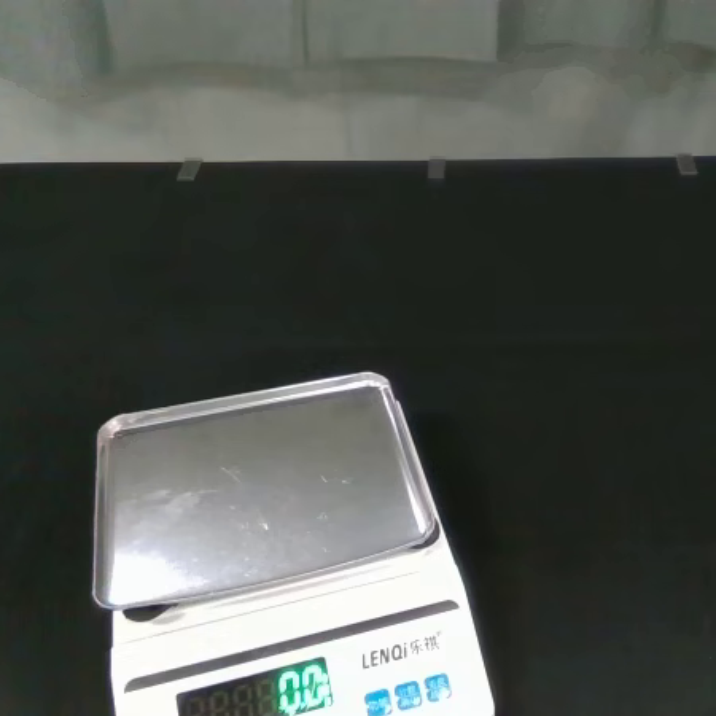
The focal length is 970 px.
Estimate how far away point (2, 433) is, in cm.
71.5
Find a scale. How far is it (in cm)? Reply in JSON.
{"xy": [279, 579], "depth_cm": 53.3}
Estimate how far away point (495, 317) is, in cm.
83.4
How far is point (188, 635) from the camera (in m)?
0.522
